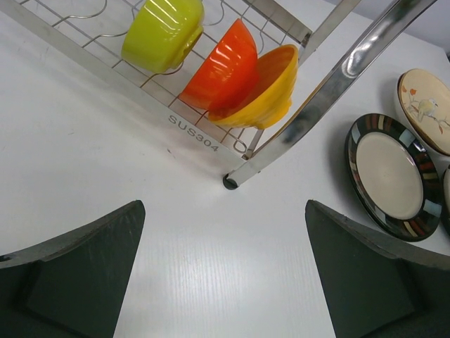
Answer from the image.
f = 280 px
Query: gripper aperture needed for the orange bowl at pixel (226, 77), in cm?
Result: 5.8 cm wide.
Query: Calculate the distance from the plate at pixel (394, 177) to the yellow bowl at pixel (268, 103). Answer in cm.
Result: Close to 33.1 cm.
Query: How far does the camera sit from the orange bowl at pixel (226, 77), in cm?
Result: Its depth is about 27.7 cm.
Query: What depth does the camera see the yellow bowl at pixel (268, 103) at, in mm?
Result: 272 mm.
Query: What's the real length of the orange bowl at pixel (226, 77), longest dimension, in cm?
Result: 8.8 cm end to end.
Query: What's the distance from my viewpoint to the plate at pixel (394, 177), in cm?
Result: Roughly 47.2 cm.
